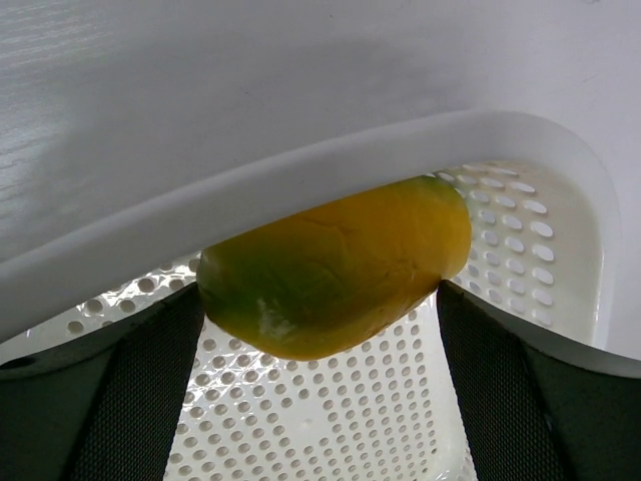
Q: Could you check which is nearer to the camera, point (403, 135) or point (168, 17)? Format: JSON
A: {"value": "point (403, 135)"}
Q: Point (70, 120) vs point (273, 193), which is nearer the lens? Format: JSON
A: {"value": "point (273, 193)"}
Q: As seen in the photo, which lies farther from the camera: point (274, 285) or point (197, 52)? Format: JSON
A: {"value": "point (197, 52)"}
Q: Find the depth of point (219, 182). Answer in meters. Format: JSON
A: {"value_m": 0.080}
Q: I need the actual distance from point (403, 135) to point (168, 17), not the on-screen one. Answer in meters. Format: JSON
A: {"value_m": 0.097}
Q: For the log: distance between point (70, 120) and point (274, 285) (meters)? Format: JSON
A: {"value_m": 0.093}
